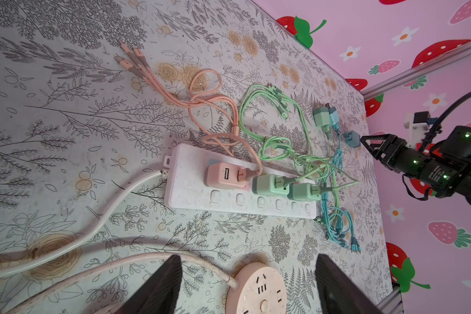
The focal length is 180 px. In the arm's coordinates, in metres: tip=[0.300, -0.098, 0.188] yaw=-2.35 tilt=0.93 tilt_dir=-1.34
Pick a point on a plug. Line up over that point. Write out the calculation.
Plug: at (270, 185)
Spot straight below the gripper: (166, 236)
Offset right in the picture: about 0.117 m
Offset up in the picture: about 0.062 m
Picture right, in the arm's axes = (cos(yaw), sin(yaw)) = (cos(-2.35), sin(-2.35)) = (-0.703, -0.711)
Picture up, in the arm's axes = (-sin(yaw), cos(yaw)) = (0.711, -0.703)
Move = offset right * picture right + offset up * picture up = 0.117 * (-0.703, -0.711) + 0.062 * (0.711, -0.703) = (-0.038, -0.127) m
Goal = tip + move = (0.300, -0.098) + (-0.038, -0.127) = (0.262, -0.225) m
Length of the move = sqrt((-0.038)^2 + (-0.127)^2) = 0.133 m
Lined up already (within 0.02 m)? 0.133 >= 0.02, so no
